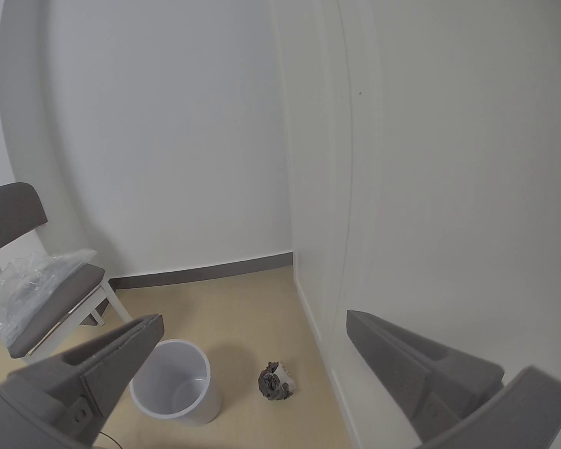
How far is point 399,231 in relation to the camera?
21.9 centimetres

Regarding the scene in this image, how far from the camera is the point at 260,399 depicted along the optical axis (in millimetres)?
529

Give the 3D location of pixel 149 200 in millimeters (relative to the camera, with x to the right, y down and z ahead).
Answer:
(-591, -106, 783)

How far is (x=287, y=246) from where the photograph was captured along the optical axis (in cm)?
106.4

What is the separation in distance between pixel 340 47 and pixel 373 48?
0.075 meters

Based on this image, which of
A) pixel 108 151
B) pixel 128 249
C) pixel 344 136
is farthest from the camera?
pixel 128 249

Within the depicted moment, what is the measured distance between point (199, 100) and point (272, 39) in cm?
38.5

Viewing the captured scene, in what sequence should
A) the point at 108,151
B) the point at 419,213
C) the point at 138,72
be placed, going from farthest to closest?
the point at 108,151 → the point at 138,72 → the point at 419,213

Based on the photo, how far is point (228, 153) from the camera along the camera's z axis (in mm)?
785

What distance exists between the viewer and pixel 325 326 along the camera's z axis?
53.2cm

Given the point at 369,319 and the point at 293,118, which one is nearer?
the point at 369,319

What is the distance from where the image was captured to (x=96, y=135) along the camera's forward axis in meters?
0.589

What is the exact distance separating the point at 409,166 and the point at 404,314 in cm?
17.5

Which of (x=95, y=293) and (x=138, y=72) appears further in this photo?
(x=138, y=72)

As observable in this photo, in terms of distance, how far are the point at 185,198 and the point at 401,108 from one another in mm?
852

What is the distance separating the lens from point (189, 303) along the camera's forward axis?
89.2 centimetres

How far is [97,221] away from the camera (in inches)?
29.48

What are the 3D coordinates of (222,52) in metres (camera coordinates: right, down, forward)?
(-0.204, -0.667, 0.591)

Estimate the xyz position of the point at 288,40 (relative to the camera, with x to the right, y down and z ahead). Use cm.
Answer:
(3.4, -43.5, 36.7)

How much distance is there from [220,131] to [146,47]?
0.482 meters

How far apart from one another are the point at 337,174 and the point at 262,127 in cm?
56.1

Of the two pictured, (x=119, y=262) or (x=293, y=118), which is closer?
(x=293, y=118)

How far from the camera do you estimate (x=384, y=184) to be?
228mm
